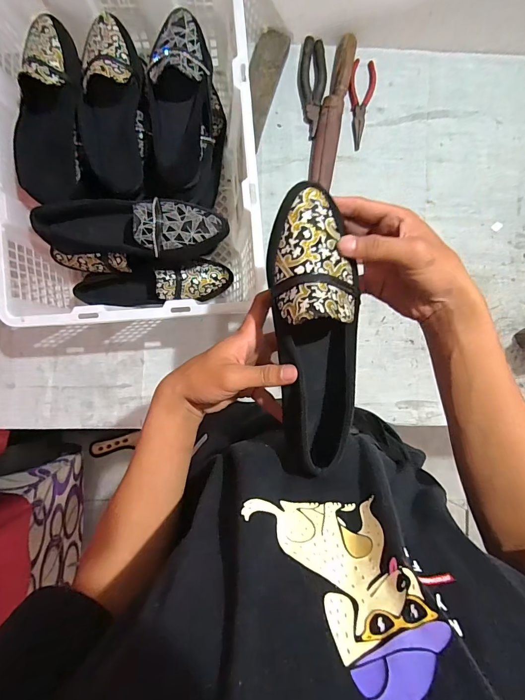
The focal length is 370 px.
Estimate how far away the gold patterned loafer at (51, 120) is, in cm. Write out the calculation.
Edges: (47, 13), (47, 204)
Actual span parallel to the image plane ≈ 25.7 cm
Apparent span = 204 − 13 = 191 px
Distance from the camera = focal length × actual span ÷ apparent span = 370 × 25.7 ÷ 191 = 49.8 cm
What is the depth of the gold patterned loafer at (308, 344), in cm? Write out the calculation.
Edges: (300, 182), (332, 463)
Actual span parallel to the image plane ≈ 24.5 cm
Apparent span = √((332 − 300)² + (463 − 182)²) = 283 px
Distance from the camera = focal length × actual span ÷ apparent span = 370 × 24.5 ÷ 283 = 32.0 cm
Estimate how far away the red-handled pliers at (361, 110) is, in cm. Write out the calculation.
Edges: (373, 61), (354, 150)
Actual span parallel to the image plane ≈ 16.2 cm
Apparent span = √((373 − 354)² + (150 − 61)²) = 91 px
Distance from the camera = focal length × actual span ÷ apparent span = 370 × 16.2 ÷ 91 = 65.9 cm
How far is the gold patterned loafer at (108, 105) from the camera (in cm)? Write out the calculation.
Edges: (111, 14), (111, 196)
Actual span parallel to the image plane ≈ 25.5 cm
Apparent span = 196 − 14 = 182 px
Distance from the camera = focal length × actual span ÷ apparent span = 370 × 25.5 ÷ 182 = 51.8 cm
